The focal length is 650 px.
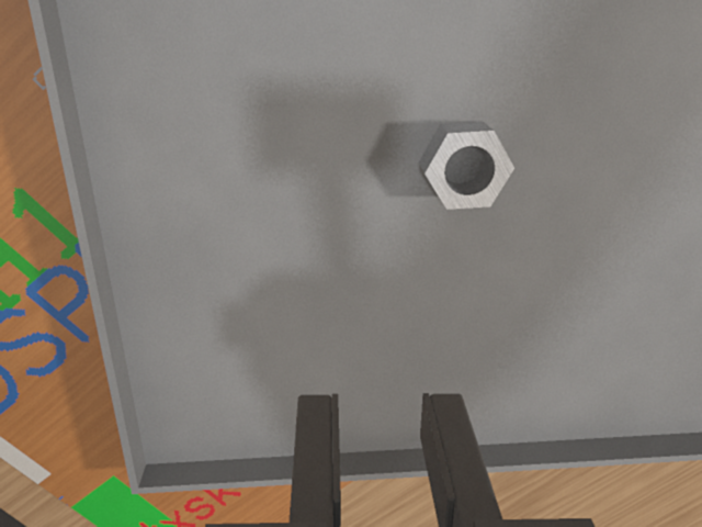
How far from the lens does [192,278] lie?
237 mm

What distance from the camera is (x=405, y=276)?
0.241 m

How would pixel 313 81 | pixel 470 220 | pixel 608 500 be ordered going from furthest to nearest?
pixel 608 500 > pixel 470 220 > pixel 313 81

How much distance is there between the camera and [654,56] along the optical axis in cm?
21.4

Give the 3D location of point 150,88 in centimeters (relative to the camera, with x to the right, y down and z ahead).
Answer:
(-6.4, -5.6, 20.8)

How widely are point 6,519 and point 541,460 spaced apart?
52.4 cm

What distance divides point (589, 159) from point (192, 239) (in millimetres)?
143

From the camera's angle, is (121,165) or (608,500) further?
(608,500)

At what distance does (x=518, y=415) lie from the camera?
10.69 inches

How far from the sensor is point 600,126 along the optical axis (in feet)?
0.730

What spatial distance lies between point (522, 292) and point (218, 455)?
14.1 cm

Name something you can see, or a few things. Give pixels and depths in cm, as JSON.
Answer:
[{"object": "nut", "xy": [483, 181], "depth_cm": 22.0}, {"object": "tray", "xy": [344, 248], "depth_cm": 23.5}]

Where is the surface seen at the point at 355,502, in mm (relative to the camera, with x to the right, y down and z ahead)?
(2, 107, 292)

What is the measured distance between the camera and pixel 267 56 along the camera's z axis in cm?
20.6

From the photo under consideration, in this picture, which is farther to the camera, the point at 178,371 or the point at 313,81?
the point at 178,371

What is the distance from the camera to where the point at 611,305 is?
25.2 centimetres

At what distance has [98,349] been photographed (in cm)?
25.0

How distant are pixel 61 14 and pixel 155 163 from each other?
52mm
